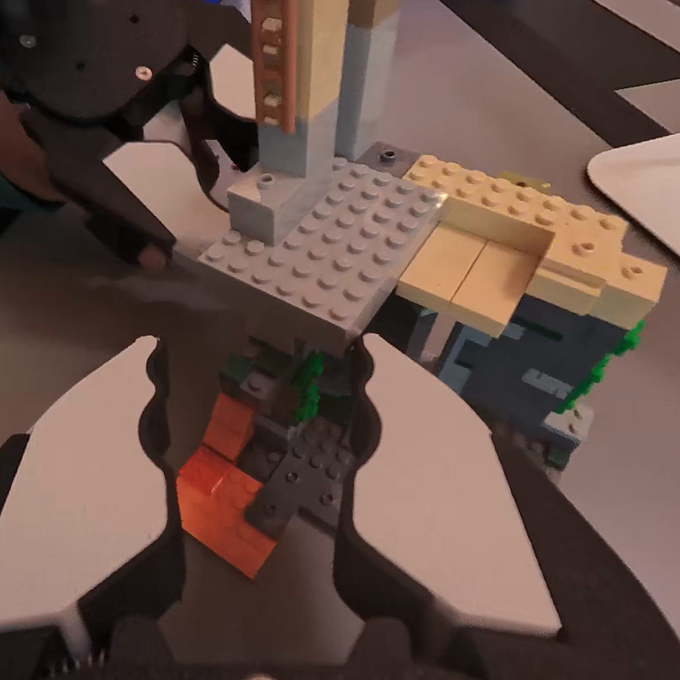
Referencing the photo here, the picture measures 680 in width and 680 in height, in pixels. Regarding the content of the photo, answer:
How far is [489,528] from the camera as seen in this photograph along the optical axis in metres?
0.076

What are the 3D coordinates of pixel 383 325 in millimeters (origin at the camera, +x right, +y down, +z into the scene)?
(13, -3, 169)

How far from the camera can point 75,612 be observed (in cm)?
5.4

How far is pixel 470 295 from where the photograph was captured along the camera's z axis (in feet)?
0.461

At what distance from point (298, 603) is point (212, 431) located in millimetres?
70

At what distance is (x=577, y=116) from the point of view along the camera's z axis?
0.393m

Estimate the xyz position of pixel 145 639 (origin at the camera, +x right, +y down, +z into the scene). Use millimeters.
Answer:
(-24, 37, 52)

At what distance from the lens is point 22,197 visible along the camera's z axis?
232 millimetres

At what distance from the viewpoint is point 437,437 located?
9.4 cm

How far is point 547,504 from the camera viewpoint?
3.25 inches

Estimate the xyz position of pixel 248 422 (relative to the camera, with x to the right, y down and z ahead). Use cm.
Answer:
(-3.4, 3.1, 16.6)

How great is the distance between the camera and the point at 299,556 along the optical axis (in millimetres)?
176

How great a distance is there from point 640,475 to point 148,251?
0.224 m

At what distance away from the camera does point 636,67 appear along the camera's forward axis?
1.460 ft
